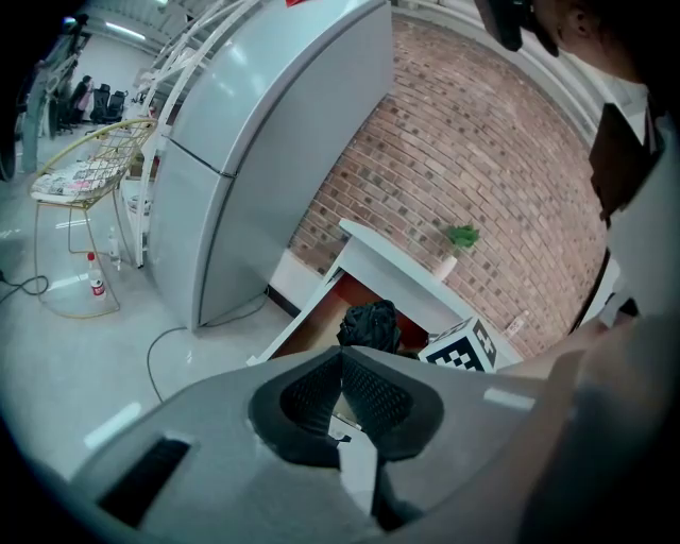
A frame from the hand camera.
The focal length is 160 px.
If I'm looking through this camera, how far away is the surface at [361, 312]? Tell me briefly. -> It's 22.6 centimeters away.
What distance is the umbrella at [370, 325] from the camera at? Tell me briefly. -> The umbrella at [370, 325] sits about 21.2 centimeters away.
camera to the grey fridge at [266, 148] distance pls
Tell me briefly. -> 36.0 centimeters, roughly.
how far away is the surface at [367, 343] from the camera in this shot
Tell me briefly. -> About 20.2 centimeters.
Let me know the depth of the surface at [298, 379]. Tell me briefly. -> Looks like 6.6 centimeters.
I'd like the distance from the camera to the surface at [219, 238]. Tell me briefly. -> Around 42.8 centimeters.
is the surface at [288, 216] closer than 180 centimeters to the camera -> yes
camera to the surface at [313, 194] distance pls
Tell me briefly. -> Depth: 78.4 centimeters.
